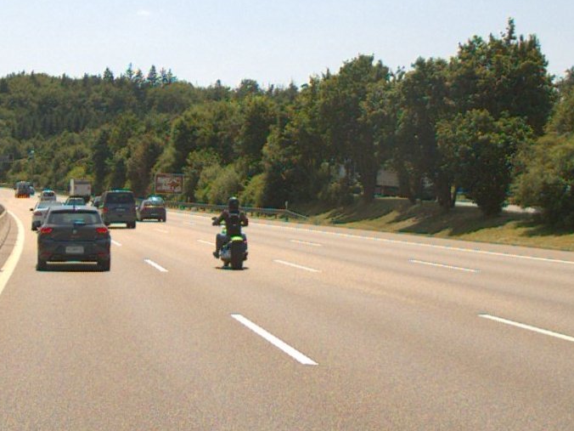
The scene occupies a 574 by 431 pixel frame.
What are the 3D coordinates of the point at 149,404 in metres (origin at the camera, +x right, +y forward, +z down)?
(-1.07, 10.70, 1.40)

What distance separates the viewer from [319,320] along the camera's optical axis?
1852cm

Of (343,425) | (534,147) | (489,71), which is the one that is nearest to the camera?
(343,425)

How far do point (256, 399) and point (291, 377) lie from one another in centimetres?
145

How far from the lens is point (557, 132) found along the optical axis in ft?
239

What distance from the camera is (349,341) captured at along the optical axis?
15793mm

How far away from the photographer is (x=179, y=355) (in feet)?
46.3

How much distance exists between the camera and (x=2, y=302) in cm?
2107

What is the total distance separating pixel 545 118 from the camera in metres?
81.5

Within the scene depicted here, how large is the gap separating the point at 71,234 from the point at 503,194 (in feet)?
168

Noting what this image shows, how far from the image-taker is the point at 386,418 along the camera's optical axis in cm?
1016

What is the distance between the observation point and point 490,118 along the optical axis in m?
77.7

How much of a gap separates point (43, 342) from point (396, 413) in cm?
584

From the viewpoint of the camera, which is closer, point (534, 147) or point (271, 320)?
point (271, 320)

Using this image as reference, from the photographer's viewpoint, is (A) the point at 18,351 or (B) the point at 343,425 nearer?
(B) the point at 343,425

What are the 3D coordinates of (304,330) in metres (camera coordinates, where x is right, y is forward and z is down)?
(0.20, 17.08, 1.35)

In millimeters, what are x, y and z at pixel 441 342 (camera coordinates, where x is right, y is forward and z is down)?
(1715, 15815, 1354)

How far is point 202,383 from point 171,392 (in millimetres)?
596

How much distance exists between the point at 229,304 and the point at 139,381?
9096mm

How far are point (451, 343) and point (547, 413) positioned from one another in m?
5.13

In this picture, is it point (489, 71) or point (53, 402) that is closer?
point (53, 402)

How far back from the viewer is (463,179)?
77967 millimetres

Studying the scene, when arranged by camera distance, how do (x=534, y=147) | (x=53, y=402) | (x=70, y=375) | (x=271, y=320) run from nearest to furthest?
(x=53, y=402), (x=70, y=375), (x=271, y=320), (x=534, y=147)
